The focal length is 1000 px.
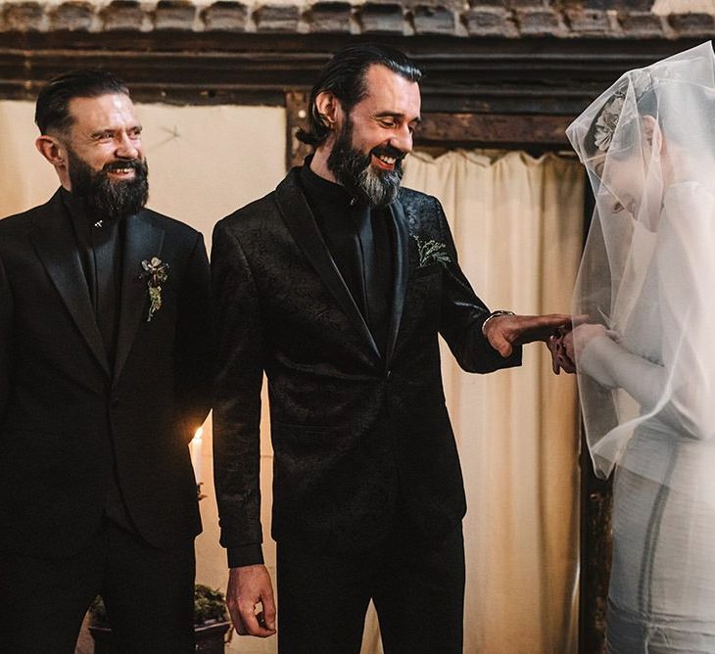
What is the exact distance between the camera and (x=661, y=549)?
1.97 m

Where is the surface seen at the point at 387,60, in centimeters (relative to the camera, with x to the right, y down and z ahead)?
(7, -64, 237)

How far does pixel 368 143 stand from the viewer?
234 centimetres

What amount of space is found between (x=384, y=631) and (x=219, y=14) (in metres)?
2.61

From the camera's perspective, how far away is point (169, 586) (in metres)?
2.41

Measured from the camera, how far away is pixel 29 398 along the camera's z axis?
2404 millimetres

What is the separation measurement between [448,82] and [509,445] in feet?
4.97

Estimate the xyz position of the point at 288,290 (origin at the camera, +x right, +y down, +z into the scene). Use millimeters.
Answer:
(-159, -85, 2295)

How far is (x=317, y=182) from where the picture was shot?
2.42 metres

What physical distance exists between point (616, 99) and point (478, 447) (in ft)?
7.23

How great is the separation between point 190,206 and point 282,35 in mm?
788

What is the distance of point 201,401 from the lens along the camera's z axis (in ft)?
8.54

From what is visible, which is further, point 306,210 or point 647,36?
point 647,36

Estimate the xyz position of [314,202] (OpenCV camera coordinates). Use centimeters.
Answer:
(-10, -30, 242)

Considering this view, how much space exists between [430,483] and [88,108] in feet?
4.30

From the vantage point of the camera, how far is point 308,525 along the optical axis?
2.26 metres

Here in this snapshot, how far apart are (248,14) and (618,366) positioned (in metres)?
2.52

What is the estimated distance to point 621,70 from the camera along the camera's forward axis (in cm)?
396

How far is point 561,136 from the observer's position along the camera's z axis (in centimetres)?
400

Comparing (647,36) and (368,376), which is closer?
(368,376)

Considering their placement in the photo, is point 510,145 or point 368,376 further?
point 510,145
